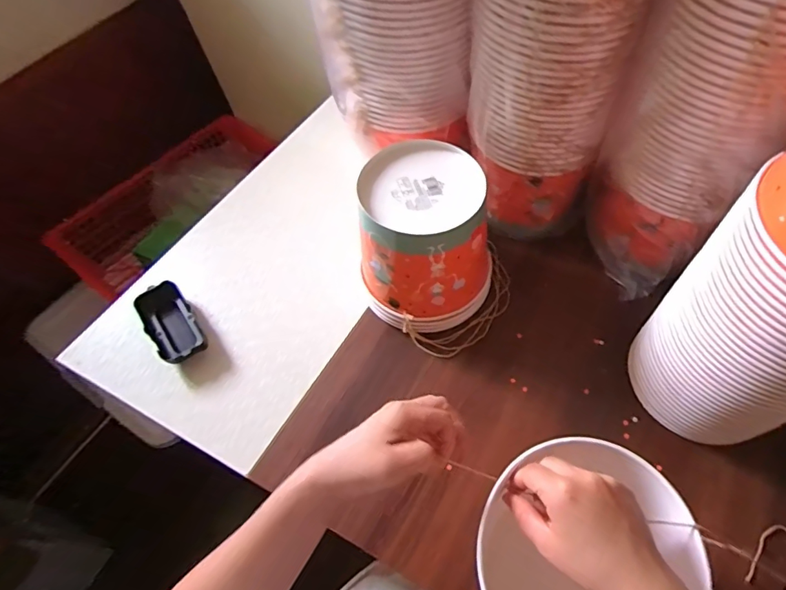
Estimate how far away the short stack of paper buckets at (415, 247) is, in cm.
54.2
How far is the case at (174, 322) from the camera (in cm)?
55.4
